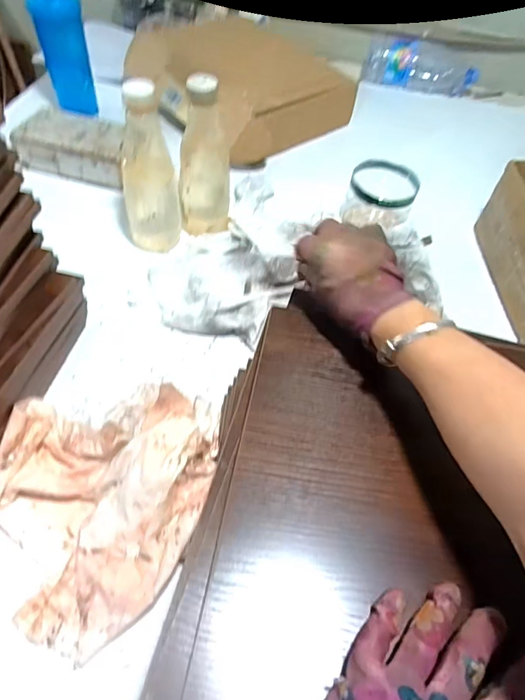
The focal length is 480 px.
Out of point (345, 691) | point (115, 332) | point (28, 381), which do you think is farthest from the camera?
point (115, 332)

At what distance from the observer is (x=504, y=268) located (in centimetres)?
71.7

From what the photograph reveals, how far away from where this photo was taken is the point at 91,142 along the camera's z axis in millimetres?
792

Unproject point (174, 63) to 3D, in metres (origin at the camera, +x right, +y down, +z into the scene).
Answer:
(-0.172, -0.561, 0.934)

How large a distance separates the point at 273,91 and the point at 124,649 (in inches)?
34.92

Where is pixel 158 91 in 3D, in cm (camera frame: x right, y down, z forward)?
(-20.8, -51.7, 95.7)

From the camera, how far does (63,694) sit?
1.286ft

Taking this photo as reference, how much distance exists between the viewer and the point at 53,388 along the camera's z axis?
57.0 centimetres

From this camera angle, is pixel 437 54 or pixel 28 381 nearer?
pixel 28 381

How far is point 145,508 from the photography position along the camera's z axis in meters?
0.444

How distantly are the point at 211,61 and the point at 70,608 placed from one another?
91.4cm

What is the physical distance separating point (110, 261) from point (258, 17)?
85.4cm

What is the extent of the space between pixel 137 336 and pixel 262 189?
36.2cm

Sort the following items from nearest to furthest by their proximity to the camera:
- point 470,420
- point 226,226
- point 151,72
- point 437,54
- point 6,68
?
point 470,420, point 226,226, point 151,72, point 437,54, point 6,68

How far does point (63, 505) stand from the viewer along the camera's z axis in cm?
48.6

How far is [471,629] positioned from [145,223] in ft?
1.949

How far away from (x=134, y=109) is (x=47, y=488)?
446 millimetres

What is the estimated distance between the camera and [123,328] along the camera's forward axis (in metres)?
0.641

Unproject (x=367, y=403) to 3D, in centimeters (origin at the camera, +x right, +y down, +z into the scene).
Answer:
(9.1, 4.7, 41.4)

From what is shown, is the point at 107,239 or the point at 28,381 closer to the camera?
the point at 28,381

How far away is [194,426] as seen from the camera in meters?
0.494

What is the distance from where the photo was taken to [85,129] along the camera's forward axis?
2.695 feet

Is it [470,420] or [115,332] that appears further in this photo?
[115,332]
